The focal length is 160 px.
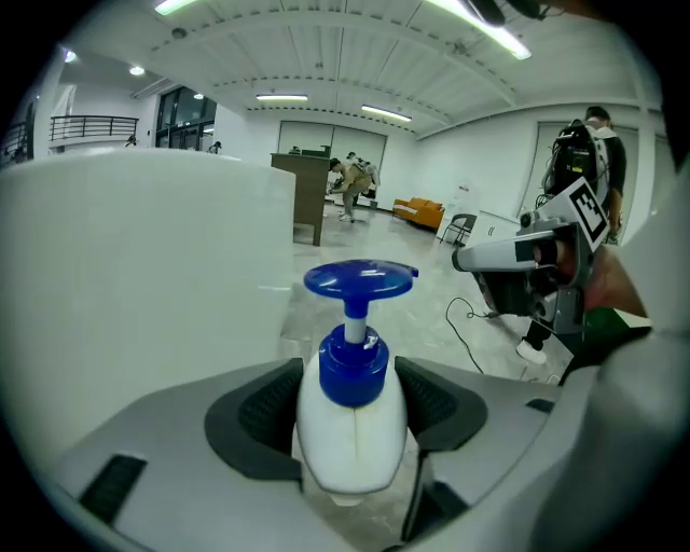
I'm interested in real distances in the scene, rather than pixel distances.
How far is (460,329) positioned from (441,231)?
9.493 ft

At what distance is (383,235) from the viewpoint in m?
2.33

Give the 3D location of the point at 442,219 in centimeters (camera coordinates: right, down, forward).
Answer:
(198.3, -122.1, 300.7)

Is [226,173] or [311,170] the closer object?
[226,173]

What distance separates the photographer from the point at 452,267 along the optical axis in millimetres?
1668

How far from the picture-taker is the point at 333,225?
2338mm

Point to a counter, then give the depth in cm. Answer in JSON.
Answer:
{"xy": [311, 194], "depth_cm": 125.7}

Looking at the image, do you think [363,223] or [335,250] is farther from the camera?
[363,223]

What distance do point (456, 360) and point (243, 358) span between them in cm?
79.5

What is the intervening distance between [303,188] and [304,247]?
514mm

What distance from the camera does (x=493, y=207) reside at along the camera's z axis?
2126mm

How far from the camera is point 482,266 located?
11.8cm

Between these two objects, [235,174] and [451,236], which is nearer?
[235,174]

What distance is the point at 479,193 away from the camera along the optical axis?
2383mm

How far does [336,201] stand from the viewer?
198.79 inches

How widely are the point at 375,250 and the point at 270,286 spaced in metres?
1.36

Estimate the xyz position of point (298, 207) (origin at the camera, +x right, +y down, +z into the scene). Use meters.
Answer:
(-0.420, -0.602, 1.294)

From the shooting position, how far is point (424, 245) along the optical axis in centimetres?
230.4

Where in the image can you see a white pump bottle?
(350, 431)
